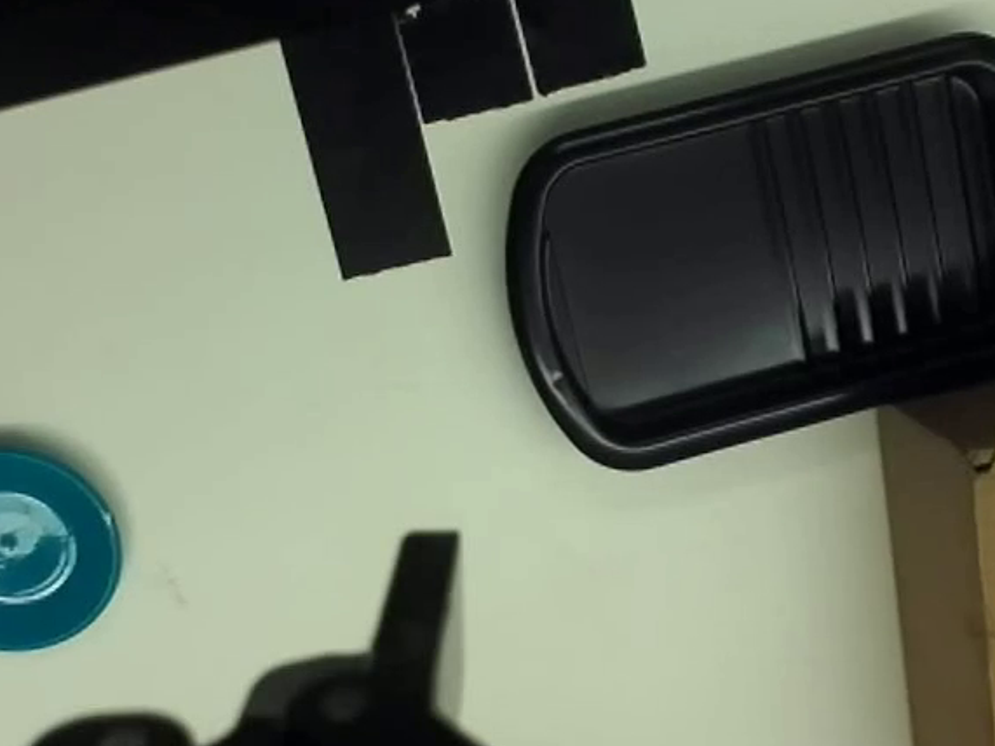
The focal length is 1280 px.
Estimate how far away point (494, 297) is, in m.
0.581
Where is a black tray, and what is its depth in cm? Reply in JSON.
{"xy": [790, 248], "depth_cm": 57.9}
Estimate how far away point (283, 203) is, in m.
0.558
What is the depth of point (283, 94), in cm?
54.8
